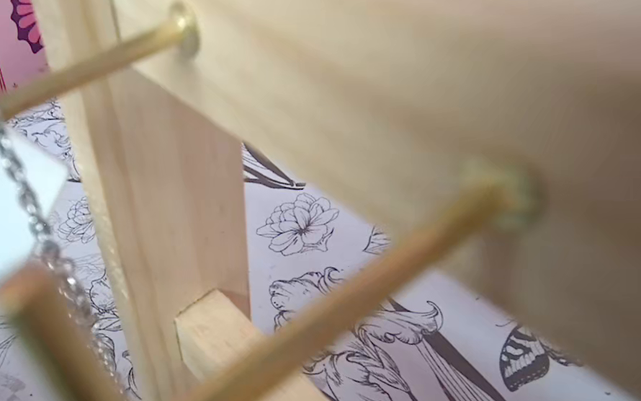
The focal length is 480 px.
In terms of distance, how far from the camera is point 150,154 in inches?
4.25

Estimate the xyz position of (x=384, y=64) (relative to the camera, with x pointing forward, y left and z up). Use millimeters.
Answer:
(62, -6, 14)

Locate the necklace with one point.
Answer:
[43,236]

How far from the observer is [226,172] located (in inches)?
5.20

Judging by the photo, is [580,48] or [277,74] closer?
[580,48]

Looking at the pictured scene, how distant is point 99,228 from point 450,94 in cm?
8.5

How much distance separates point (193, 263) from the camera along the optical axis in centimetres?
13.3

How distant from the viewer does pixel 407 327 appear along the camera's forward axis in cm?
34.1

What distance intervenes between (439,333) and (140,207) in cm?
26.7

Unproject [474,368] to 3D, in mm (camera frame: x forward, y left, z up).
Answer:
(324, -86, -95)

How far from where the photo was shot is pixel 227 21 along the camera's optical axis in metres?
0.072

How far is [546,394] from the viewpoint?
318 millimetres

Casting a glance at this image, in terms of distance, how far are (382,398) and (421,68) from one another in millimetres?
275

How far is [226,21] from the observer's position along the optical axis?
2.82 inches

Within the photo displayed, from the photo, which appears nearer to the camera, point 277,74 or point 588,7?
point 588,7

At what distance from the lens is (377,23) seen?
6.0 cm
